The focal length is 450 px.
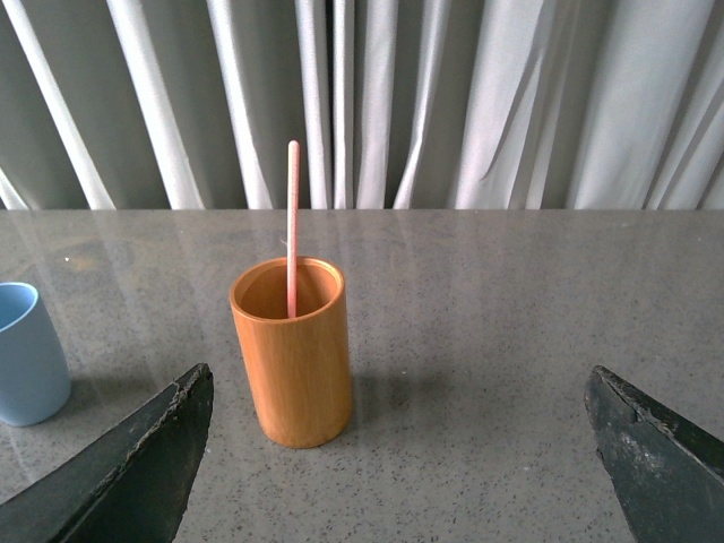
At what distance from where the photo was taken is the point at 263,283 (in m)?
0.345

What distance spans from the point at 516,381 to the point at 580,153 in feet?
1.370

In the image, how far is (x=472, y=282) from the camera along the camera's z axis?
54.4 cm

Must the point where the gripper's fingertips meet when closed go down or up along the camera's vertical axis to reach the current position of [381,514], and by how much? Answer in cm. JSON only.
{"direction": "down", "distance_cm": 14.3}

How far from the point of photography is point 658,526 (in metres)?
0.079

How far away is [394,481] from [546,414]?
145 mm

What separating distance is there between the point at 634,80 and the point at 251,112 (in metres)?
0.510

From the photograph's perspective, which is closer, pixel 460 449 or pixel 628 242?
pixel 460 449

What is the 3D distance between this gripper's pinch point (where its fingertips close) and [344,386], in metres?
0.260

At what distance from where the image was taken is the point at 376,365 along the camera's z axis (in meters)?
0.432

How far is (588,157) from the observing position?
65.4 centimetres

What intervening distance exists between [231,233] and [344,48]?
0.297m

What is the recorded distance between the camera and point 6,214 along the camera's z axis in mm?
727

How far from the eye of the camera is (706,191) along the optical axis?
66.9 cm

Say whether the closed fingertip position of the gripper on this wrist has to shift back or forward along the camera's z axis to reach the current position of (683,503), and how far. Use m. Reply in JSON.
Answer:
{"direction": "back", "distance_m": 0.027}

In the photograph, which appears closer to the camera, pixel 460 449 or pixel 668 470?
pixel 668 470

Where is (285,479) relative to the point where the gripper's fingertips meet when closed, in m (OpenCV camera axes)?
(-0.065, 0.129, 0.235)

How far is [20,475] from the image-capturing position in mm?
342

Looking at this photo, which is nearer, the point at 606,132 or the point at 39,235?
the point at 606,132

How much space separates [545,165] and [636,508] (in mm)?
648

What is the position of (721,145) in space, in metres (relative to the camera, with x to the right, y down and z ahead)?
(0.494, -0.180, 0.614)

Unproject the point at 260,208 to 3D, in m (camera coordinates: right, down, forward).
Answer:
(-0.163, -0.109, 0.725)

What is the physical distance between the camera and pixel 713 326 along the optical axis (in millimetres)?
468

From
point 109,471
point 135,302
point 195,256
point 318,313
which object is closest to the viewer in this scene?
point 109,471

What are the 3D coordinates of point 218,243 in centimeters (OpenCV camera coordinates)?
(-20.1, -4.6, 63.4)

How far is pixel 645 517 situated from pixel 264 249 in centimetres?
57.4

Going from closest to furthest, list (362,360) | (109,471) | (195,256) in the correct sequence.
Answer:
1. (109,471)
2. (362,360)
3. (195,256)
